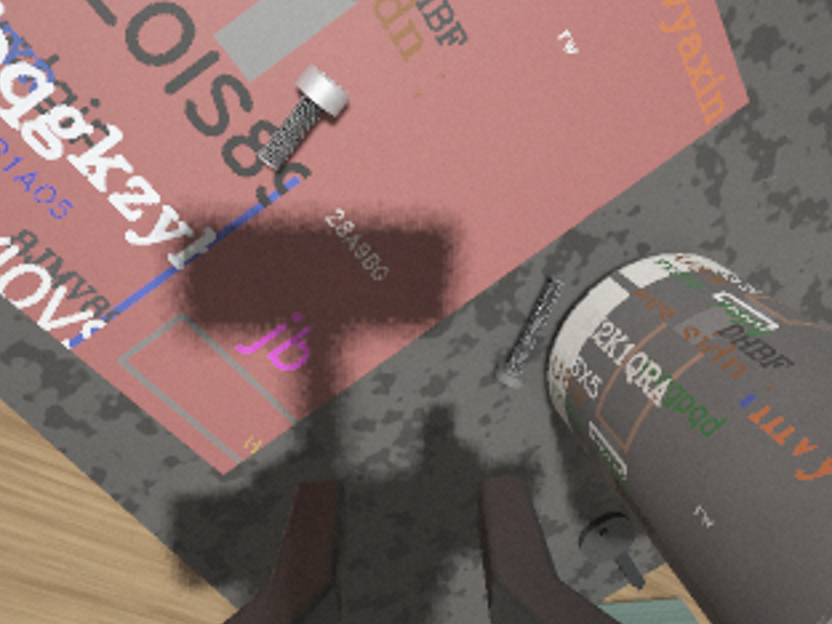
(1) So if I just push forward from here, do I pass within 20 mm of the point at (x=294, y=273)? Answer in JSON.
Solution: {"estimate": false}
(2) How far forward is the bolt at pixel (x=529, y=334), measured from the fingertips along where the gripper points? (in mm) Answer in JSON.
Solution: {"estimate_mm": 70}
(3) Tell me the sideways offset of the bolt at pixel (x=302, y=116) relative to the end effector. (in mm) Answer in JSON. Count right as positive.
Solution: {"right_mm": -23}
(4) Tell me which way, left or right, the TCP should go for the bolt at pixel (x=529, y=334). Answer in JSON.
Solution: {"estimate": "right"}
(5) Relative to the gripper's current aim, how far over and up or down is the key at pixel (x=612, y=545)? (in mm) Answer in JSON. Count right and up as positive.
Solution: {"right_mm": 83, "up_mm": -116}
